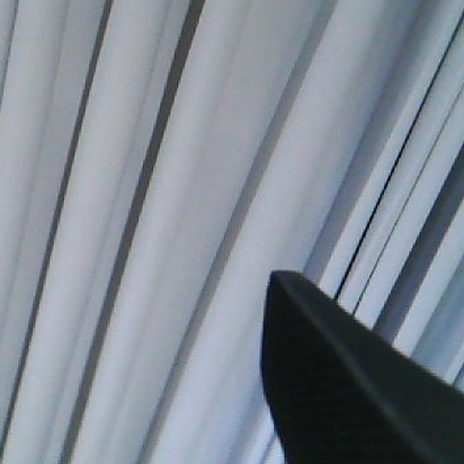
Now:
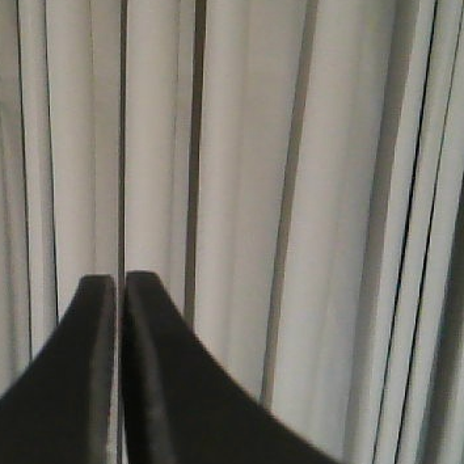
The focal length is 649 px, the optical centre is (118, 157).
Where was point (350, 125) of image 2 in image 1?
[298, 208]
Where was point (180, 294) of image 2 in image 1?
[92, 323]
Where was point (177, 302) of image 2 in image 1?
[87, 329]
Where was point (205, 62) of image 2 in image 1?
[169, 116]
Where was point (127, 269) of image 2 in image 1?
[44, 294]
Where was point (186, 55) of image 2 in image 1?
[153, 101]
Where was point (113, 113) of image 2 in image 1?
[64, 139]
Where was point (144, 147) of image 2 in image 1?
[88, 185]
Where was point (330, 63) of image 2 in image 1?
[295, 148]
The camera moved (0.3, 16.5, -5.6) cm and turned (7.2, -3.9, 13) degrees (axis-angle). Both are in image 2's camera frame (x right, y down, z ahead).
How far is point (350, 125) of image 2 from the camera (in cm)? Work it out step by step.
In image 1: (298, 208)
Lens distortion: small
Corrected for the turn = (298, 208) rotated by (-7.2, 3.9, -13) degrees = (366, 244)
Disparity in y = 244 − 125 = 119 px
Pixels from centre = 244 − 157 = 87 px
Depth = (focal length × move down − pixels from centre × move ahead) / disparity = (649 × 16.5 − 87 × (-5.6)) / 119 = (10708.5 − (-487.2)) / 119 = 11195.7 / 119 = 94.1 cm
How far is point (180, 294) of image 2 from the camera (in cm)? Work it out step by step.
In image 1: (92, 323)
Lens distortion: small
Corrected for the turn = (92, 323) rotated by (-7.2, 3.9, -13) degrees = (185, 410)
Disparity in y = 410 − 294 = 116 px
Pixels from centre = 410 − 157 = 253 px
Depth = (focal length × move down − pixels from centre × move ahead) / disparity = (649 × 16.5 − 253 × (-5.6)) / 116 = (10708.5 − (-1416.8)) / 116 = 12125.3 / 116 = 104.5 cm
